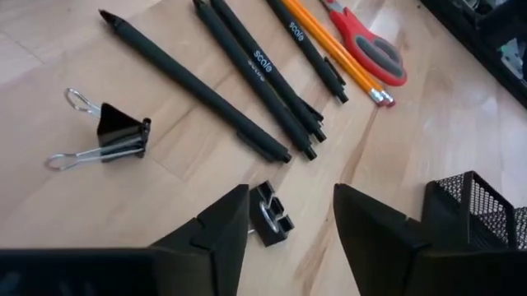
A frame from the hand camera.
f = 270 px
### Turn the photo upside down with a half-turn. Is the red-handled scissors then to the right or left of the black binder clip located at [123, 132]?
Left.

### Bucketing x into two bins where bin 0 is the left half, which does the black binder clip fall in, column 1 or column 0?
Column 0.

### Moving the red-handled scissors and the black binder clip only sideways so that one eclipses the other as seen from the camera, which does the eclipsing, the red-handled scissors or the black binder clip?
The black binder clip.

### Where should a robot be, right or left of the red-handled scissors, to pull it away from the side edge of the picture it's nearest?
Left.

